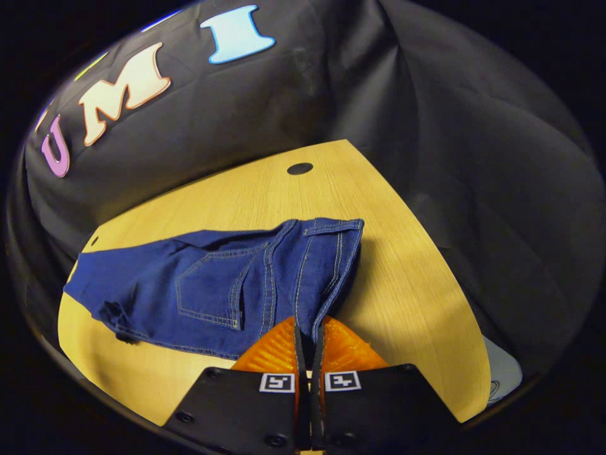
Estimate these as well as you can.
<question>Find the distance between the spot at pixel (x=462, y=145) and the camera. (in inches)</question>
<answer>12.3</answer>
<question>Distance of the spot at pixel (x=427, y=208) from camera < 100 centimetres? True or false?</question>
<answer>True.</answer>
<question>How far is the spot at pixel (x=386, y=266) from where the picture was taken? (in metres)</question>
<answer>0.186</answer>
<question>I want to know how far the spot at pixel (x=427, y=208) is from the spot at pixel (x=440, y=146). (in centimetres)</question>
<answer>23.0</answer>
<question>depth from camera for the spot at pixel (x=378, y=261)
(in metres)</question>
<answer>0.193</answer>
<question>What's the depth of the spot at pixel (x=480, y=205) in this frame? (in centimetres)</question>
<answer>33.8</answer>
